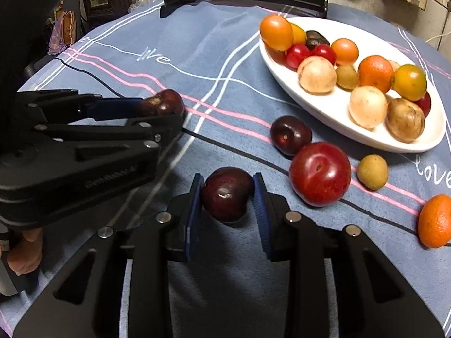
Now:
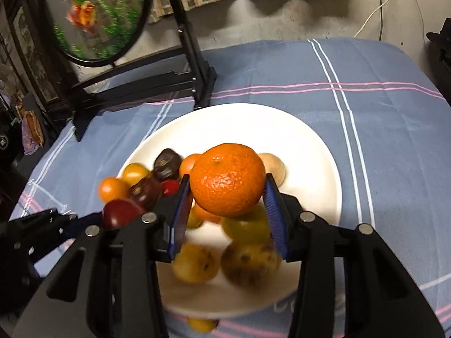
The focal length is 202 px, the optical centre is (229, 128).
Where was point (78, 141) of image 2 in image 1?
[162, 17]
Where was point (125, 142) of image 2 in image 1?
[242, 21]
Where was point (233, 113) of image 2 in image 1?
[360, 35]
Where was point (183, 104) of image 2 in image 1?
hidden
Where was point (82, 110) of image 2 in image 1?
out of view
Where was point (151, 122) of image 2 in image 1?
hidden
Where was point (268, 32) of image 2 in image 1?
hidden
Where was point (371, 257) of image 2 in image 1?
on the gripper
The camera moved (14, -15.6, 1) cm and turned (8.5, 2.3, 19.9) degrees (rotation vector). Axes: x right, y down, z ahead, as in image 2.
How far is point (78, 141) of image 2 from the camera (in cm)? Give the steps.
Match in image 1: (162, 17)
Lens distortion: too large to triangulate
Depth by eye ≈ 38.6 cm
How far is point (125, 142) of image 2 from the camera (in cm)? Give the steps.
Match in image 1: (242, 21)
Lens distortion: too large to triangulate
Depth by eye ≈ 32.5 cm
